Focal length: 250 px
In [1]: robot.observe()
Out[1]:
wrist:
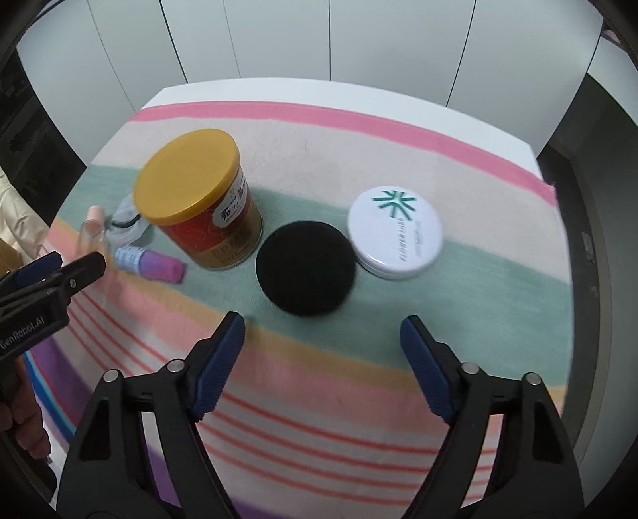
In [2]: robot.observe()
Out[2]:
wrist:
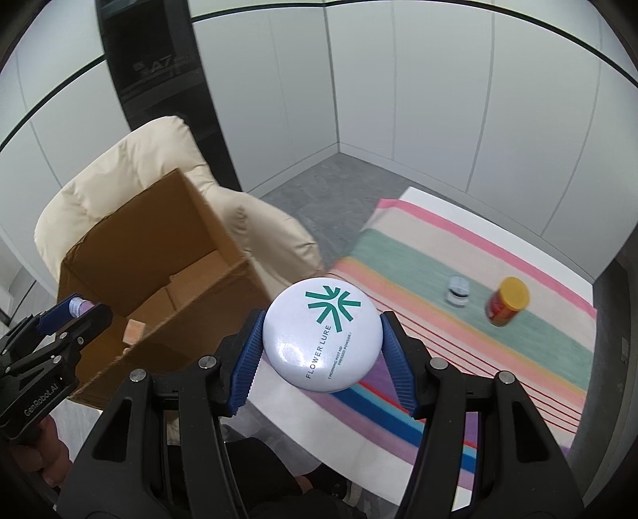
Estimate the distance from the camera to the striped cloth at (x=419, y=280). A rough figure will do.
approximately 382 mm
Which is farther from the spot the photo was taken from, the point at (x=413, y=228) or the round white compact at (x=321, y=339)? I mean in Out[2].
the point at (x=413, y=228)
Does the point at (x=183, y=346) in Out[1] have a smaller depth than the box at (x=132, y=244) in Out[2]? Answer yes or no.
yes
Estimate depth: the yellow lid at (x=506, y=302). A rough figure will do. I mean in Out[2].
approximately 268 mm
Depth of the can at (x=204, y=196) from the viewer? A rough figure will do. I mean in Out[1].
approximately 89 mm
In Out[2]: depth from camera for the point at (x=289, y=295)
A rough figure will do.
approximately 116 mm
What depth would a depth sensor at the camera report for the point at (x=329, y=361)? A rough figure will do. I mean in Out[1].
approximately 116 mm
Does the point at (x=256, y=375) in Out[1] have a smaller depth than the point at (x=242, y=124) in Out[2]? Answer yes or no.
yes
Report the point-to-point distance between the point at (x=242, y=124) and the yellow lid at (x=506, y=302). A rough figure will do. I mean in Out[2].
approximately 1204 mm
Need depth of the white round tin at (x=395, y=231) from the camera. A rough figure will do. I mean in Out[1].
approximately 129 mm
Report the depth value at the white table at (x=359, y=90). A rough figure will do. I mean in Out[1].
approximately 223 mm
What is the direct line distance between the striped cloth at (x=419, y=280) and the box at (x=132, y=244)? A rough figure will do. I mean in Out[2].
approximately 520 mm
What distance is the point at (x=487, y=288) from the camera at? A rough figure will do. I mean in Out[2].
approximately 351 mm
